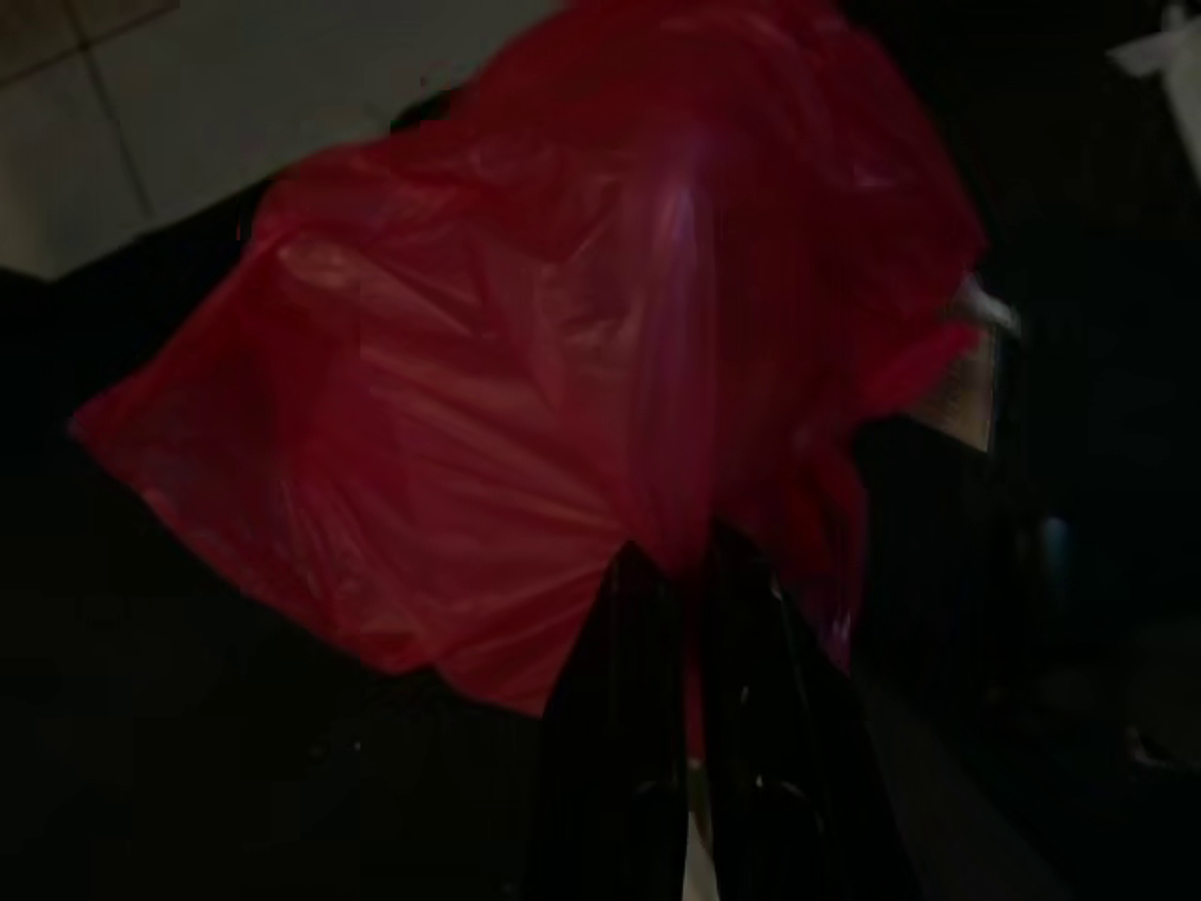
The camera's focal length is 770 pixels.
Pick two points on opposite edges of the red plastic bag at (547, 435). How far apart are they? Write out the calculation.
Physical span ≈ 15.4 cm
Opposite edges: (358, 654), (879, 52)
Span in pixels = sqrt((879 - 358)^2 + (654 - 52)^2) = 796 px
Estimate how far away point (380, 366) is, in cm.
13.0
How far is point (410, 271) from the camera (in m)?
0.126
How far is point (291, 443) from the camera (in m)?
0.144
